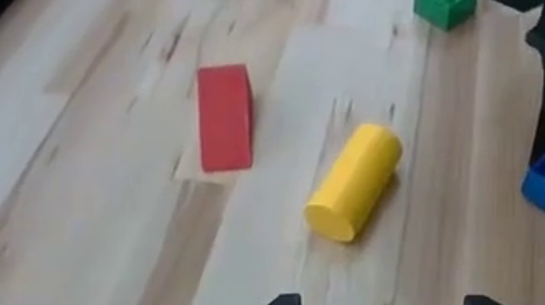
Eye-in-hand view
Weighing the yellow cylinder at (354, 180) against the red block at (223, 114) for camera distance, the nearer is the yellow cylinder.
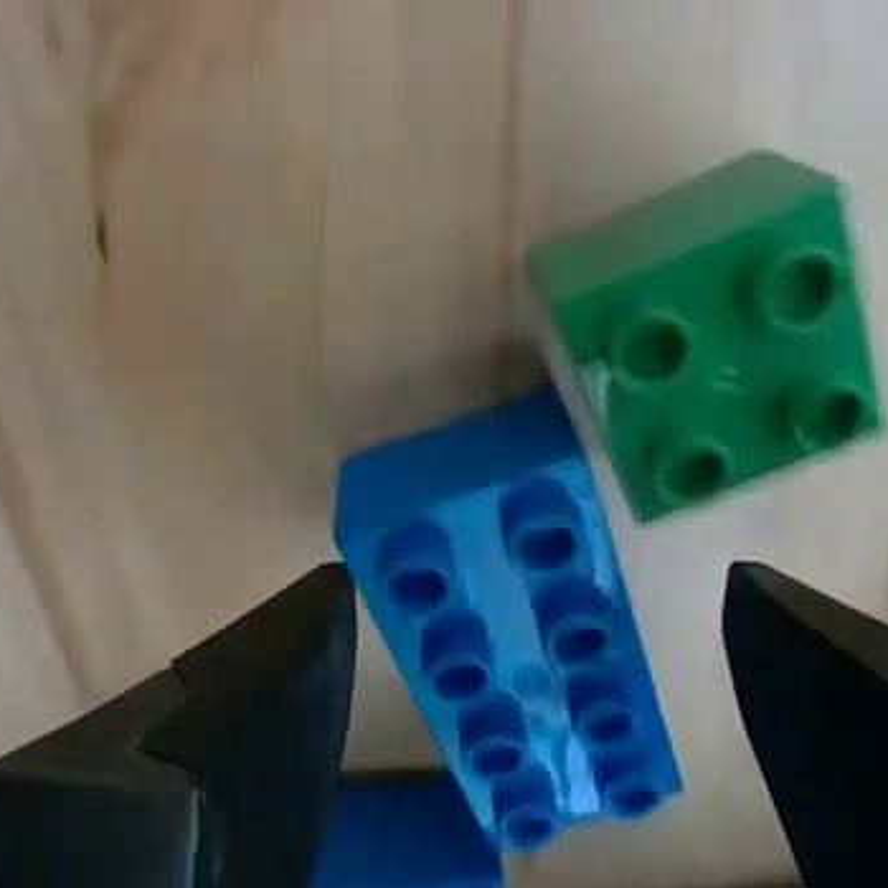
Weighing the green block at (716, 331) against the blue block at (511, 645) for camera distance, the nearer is the green block.
